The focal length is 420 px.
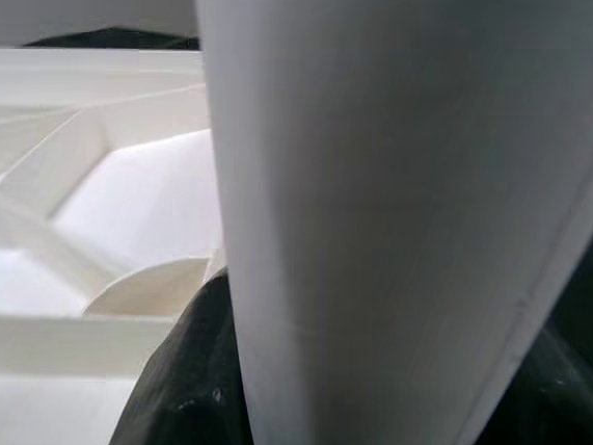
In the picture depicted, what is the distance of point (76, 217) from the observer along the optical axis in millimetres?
253

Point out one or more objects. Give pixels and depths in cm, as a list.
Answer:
- leg (409, 220): 5.0 cm

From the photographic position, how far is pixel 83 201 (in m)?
0.271

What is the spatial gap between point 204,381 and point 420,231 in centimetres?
3.4

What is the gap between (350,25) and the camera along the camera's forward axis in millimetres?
42

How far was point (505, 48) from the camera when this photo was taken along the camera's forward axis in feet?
0.137

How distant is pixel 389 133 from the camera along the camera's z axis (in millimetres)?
46

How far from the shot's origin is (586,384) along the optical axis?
57 mm

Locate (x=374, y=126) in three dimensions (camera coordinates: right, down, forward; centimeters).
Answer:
(0.8, -1.0, 4.6)

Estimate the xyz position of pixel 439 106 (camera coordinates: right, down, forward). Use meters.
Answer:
(0.015, -0.012, 0.044)

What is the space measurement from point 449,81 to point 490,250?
2.2cm

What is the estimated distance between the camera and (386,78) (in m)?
0.043

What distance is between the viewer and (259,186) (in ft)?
0.177

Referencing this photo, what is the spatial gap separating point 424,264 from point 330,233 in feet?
0.040
